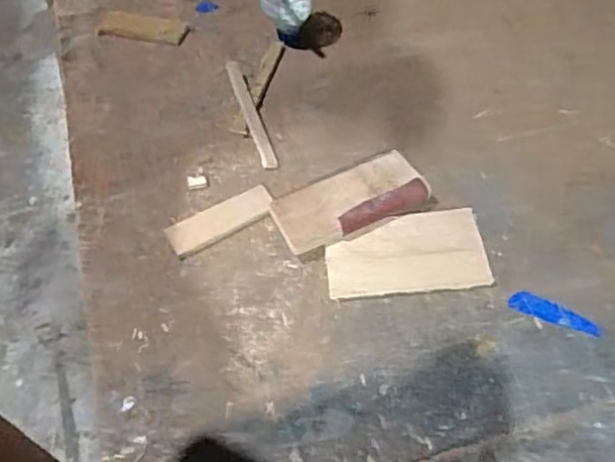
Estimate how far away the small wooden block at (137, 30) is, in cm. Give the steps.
Edges: (100, 21), (187, 33)
Actual size ≈ 11.4 cm
Size in the image = √((187 - 100)² + (33 - 21)²) = 88 px
Focal length ≈ 630 px
Distance from the camera = focal length · actual size / size in the image = 630 · 11.4 / 88 = 81.6 cm
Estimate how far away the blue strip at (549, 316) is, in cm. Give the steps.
Edges: (509, 297), (600, 331)
Actual size ≈ 8.9 cm
Size in the image = √((600 - 509)² + (331 - 297)²) = 97 px
Distance from the camera = focal length · actual size / size in the image = 630 · 8.9 / 97 = 57.8 cm
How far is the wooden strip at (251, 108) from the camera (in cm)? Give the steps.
Edges: (229, 61), (272, 169)
Actual size ≈ 13.5 cm
Size in the image = √((272 - 229)² + (169 - 61)²) = 116 px
Distance from the camera = focal length · actual size / size in the image = 630 · 13.5 / 116 = 73.3 cm
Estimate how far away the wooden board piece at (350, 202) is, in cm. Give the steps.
Edges: (281, 234), (421, 175)
Actual size ≈ 15.5 cm
Size in the image = √((421 - 281)² + (234 - 175)²) = 152 px
Distance from the camera = focal length · actual size / size in the image = 630 · 15.5 / 152 = 64.2 cm
